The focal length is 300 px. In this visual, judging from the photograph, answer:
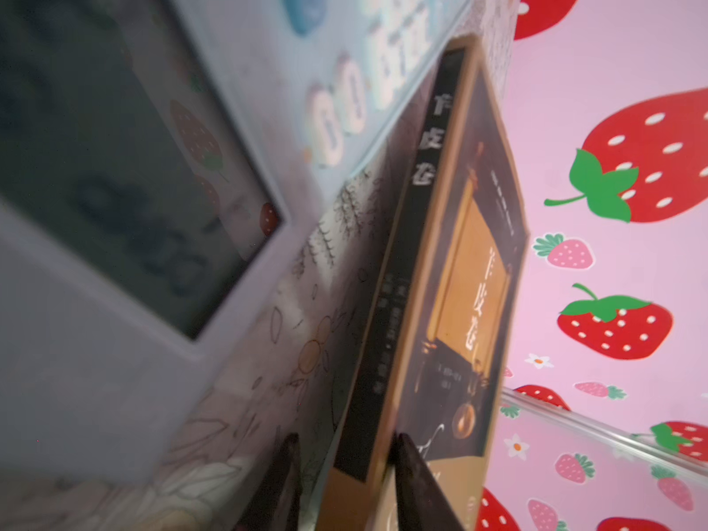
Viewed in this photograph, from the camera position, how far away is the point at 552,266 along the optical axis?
1.809 feet

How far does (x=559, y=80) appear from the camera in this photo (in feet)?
1.200

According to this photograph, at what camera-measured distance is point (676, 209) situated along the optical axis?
405 mm

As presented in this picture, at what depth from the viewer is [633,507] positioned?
69.9 cm

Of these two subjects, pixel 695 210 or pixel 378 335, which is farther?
pixel 695 210

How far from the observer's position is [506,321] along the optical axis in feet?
0.644

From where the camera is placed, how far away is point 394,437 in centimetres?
8.3

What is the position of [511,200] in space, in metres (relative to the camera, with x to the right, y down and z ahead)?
(0.087, -0.033, 0.167)

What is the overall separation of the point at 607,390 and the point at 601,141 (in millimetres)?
598

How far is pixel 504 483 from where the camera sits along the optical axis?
764 millimetres

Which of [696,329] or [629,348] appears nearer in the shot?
[696,329]

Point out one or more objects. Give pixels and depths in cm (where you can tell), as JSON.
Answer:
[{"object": "dark-and-tan book", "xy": [465, 275], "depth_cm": 12.6}, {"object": "pale blue calculator", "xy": [120, 184]}]

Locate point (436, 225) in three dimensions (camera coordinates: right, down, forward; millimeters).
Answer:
(26, -12, 96)

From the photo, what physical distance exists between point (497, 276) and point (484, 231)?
0.038 meters

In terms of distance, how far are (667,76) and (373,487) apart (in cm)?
47.6

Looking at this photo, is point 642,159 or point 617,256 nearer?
point 642,159

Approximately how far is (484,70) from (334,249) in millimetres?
91

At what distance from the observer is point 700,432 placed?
2.143ft
